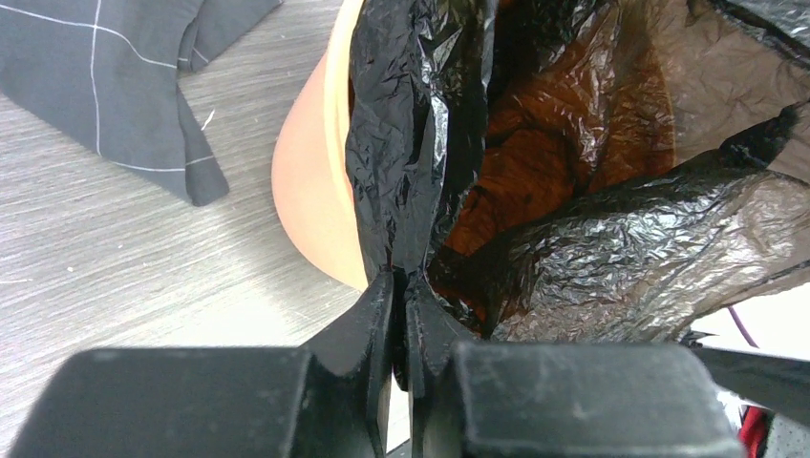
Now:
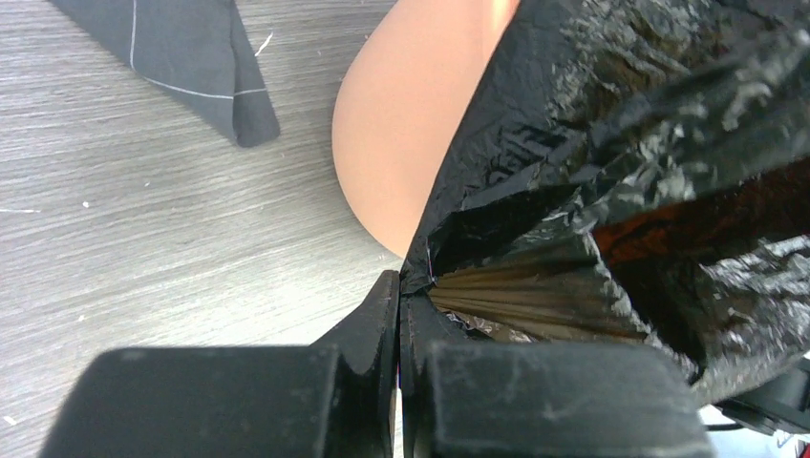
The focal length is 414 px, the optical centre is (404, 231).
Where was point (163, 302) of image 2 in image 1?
[143, 342]
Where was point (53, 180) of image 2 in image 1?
[41, 253]
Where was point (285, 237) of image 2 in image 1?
[242, 275]
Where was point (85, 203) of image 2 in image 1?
[69, 268]
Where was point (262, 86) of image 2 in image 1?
[209, 154]
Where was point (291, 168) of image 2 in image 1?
[242, 218]
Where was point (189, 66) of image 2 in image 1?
[146, 148]
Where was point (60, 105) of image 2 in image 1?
[42, 191]
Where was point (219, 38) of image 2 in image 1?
[169, 122]
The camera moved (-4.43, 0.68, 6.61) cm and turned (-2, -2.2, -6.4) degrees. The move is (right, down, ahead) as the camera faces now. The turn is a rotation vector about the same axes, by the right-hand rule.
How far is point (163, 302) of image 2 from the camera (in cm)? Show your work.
Match in image 1: (143, 342)
Lens distortion: small
Without the rotation = (143, 342) rotated by (2, 2.2, 6.4) degrees = (157, 296)
Disparity in x = 157 - 163 = -6 px, too small to triangulate
Depth by eye ≈ 28.2 cm
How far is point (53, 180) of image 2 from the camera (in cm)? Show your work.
Match in image 1: (41, 253)
Lens distortion: small
Without the rotation = (41, 253) rotated by (2, 2.2, 6.4) degrees = (69, 200)
Disparity in y = 200 - 180 = 20 px
Pixels from centre = 200 - 231 = -31 px
Depth = (focal length · move down - pixels from centre · move ahead) / disparity = (414 · 0.68 - (-31) · 6.61) / 20 = (281.52 - (-204.91)) / 20 = 486.43 / 20 = 24.3 cm
